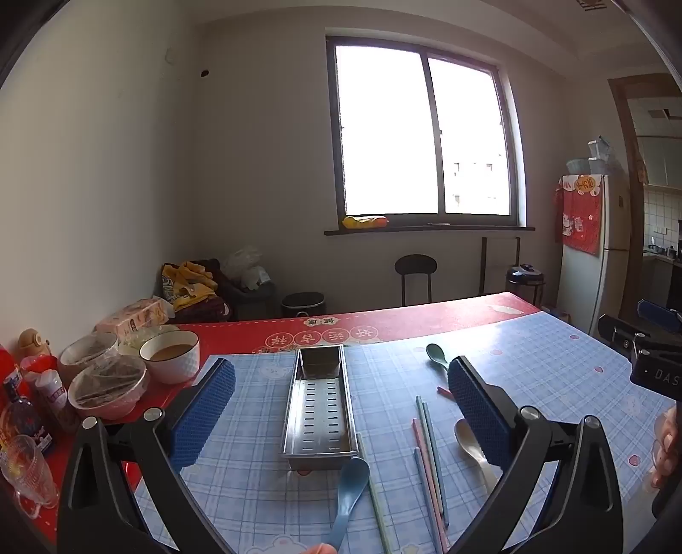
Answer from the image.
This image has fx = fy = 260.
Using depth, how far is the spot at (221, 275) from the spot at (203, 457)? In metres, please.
0.99 m
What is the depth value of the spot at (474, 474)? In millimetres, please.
233 mm
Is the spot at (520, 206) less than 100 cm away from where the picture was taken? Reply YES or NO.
NO
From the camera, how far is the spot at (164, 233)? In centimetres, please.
102 cm
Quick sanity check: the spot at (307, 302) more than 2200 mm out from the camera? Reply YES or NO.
NO
